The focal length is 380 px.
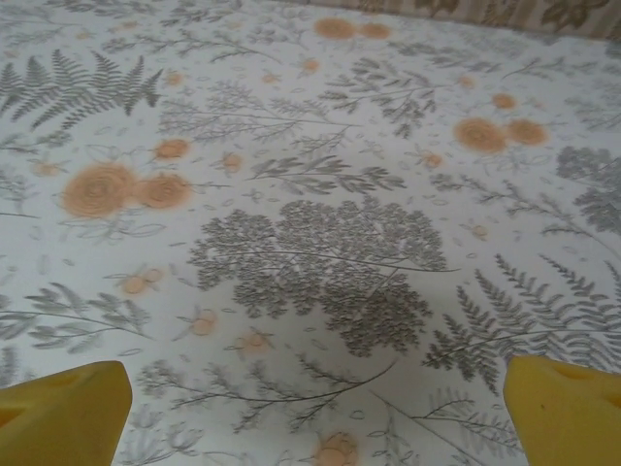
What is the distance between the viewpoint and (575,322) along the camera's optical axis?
0.714 feet

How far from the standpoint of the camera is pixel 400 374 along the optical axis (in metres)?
0.196

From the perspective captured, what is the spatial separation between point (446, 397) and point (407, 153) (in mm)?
170

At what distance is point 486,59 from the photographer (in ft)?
1.181

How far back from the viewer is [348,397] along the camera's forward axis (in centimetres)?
18.9

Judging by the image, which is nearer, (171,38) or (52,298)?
(52,298)

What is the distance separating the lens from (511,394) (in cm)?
9.2

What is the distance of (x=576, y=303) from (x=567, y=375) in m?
0.180

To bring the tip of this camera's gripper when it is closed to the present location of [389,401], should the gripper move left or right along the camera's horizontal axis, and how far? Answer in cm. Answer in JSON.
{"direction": "right", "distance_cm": 3.7}

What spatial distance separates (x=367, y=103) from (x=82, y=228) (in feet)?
0.751

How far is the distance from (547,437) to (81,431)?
3.81 inches

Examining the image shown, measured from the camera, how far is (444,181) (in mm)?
271

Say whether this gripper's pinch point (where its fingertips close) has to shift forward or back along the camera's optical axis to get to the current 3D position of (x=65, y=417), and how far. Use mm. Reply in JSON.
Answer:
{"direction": "back", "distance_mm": 22}

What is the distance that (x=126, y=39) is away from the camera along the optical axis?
1.121 ft

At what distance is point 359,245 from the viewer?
0.780ft

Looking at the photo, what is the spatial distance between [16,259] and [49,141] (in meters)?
0.098

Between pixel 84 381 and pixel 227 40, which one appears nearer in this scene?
pixel 84 381

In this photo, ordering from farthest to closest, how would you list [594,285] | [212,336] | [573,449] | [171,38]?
[171,38], [594,285], [212,336], [573,449]

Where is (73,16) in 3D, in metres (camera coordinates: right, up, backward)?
(-0.228, 0.205, -0.356)

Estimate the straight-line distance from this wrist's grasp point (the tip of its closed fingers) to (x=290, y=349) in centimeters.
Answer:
11.0

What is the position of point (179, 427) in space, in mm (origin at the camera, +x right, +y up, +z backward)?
(-63, -92, -177)

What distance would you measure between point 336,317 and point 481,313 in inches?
3.34

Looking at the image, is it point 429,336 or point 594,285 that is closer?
point 429,336

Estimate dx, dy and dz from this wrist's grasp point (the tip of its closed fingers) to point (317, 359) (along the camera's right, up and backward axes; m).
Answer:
(0.001, -0.031, -0.105)

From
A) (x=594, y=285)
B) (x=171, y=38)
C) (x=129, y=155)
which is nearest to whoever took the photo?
(x=594, y=285)

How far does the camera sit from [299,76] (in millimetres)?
327

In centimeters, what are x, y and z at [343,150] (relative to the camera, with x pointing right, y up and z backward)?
(2.3, 6.1, -28.2)
